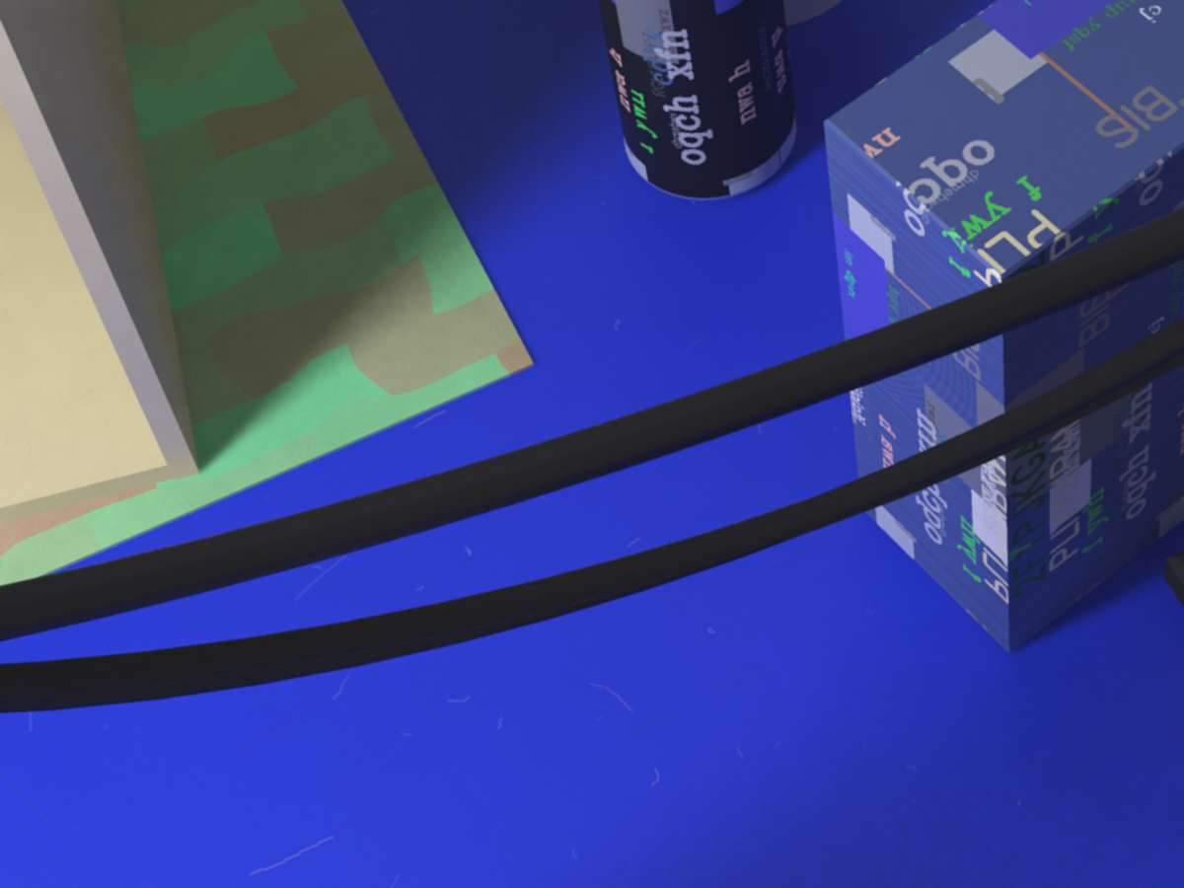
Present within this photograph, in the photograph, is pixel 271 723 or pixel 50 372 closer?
pixel 271 723

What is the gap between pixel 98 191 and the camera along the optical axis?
0.812 m

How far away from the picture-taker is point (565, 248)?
908 mm

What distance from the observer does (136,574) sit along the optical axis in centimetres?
54.0

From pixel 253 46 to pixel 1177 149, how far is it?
1.240ft

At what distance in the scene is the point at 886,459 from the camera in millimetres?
803

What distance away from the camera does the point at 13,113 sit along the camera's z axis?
29.06 inches

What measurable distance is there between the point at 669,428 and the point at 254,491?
320 millimetres

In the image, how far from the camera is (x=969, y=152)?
0.690 meters

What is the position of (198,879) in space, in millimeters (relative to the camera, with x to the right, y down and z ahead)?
(-106, 117, 808)

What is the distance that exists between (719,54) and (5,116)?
245 millimetres

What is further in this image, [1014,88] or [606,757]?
[606,757]

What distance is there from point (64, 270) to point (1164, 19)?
0.367m

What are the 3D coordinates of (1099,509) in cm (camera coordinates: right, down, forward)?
(13.3, 1.7, 78.8)

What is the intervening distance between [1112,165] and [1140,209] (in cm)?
1.4

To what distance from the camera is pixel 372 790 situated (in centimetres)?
81.6

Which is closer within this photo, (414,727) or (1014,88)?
(1014,88)

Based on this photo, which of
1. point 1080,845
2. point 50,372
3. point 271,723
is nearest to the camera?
point 1080,845

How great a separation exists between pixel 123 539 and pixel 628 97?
196mm

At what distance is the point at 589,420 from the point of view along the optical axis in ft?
2.865

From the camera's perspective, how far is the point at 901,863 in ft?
2.575

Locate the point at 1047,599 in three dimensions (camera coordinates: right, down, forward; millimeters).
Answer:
(122, 42, 806)

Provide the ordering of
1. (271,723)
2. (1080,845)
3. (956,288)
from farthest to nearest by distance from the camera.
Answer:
(271,723)
(1080,845)
(956,288)
